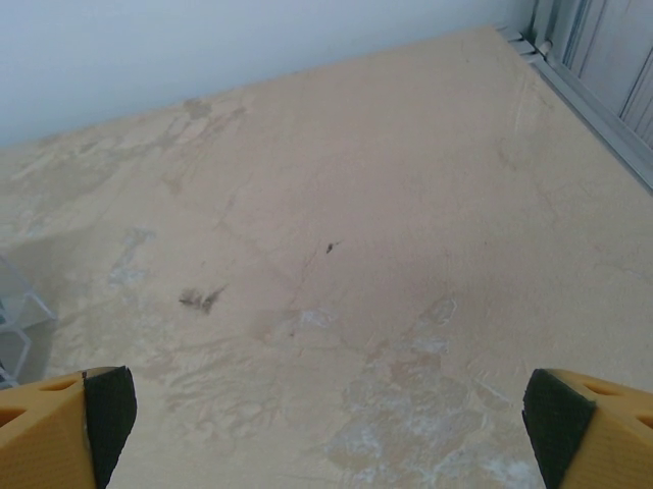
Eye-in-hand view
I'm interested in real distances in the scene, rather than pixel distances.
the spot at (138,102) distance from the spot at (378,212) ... 38.0 centimetres.
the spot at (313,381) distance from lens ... 23.4 centimetres.
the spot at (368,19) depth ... 47.2 centimetres.
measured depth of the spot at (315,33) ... 47.6 centimetres.
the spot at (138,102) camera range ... 51.0 centimetres.
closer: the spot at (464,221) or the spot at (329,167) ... The spot at (464,221).
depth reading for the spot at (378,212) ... 30.3 centimetres.
